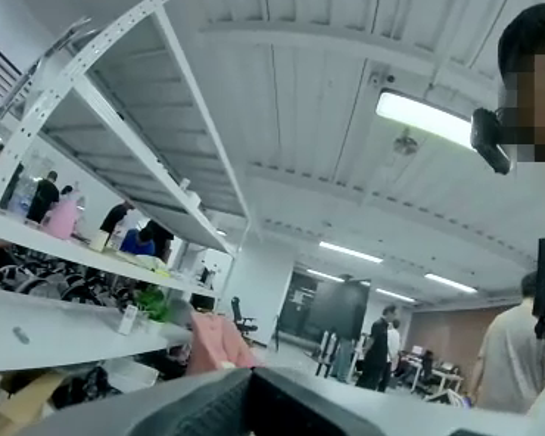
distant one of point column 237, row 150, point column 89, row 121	point column 237, row 150
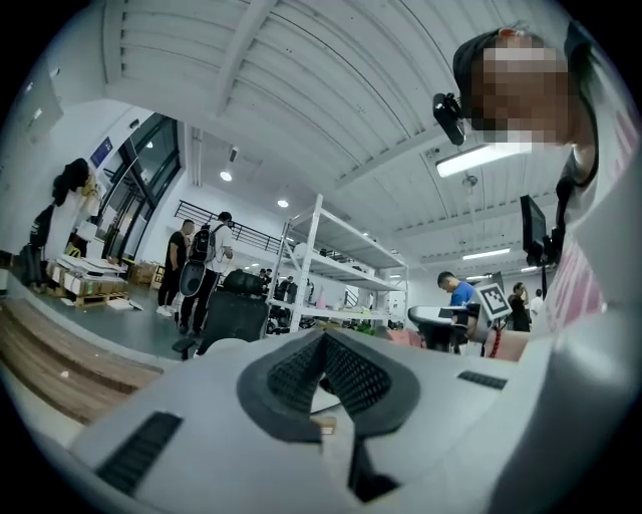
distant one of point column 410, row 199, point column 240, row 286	point column 410, row 199
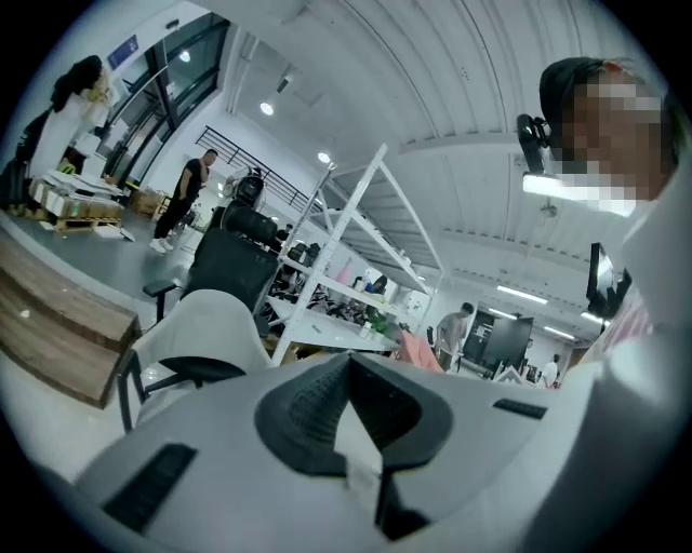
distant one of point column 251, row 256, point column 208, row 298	point column 251, row 256
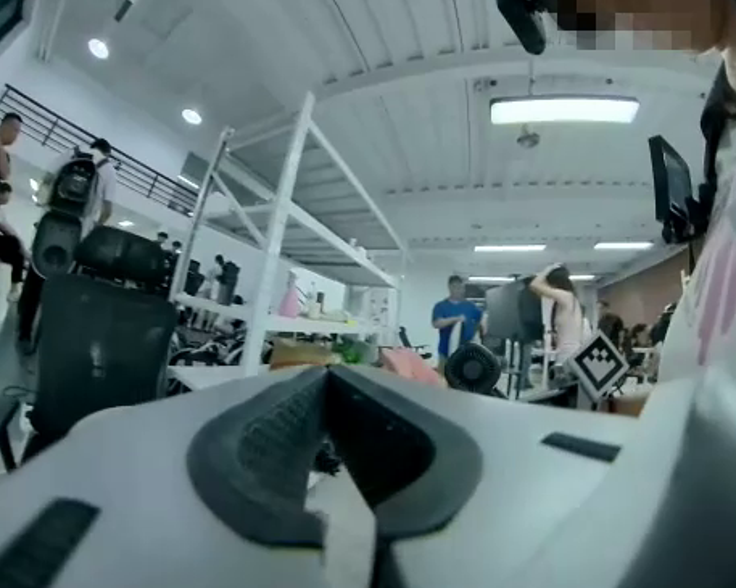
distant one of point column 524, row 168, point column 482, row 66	point column 524, row 168
